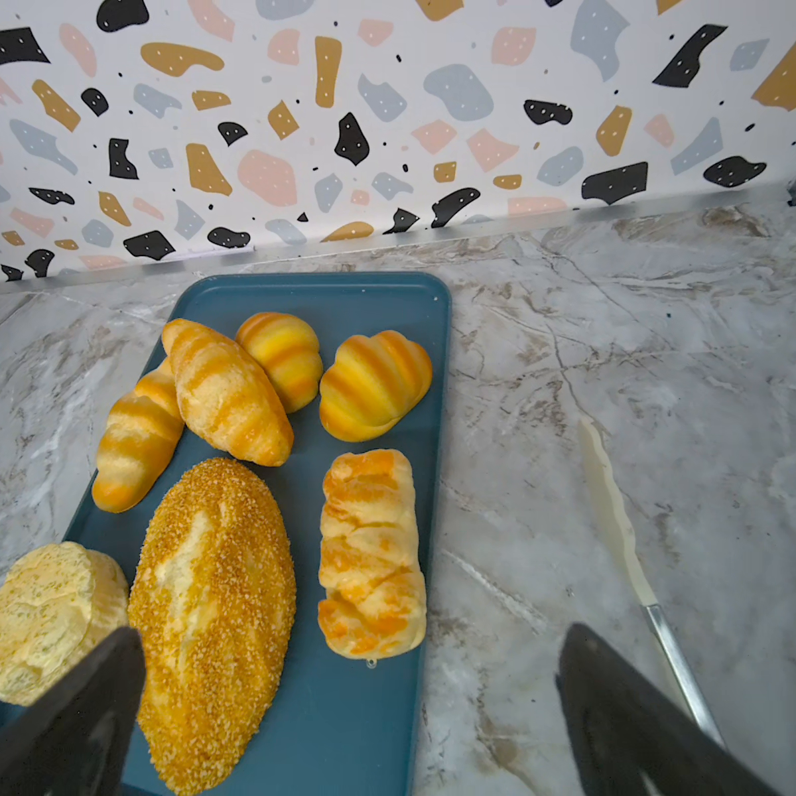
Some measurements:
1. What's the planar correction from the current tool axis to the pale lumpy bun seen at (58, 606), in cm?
left by 17.0, then down by 13.5
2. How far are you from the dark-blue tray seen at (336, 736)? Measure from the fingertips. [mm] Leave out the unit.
197
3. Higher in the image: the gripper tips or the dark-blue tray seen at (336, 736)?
the gripper tips
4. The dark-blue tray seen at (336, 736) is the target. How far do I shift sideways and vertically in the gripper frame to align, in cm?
left by 0.6, then down by 18.0
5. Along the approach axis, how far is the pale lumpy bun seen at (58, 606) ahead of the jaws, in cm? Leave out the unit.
12.2
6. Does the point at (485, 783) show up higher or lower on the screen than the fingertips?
lower
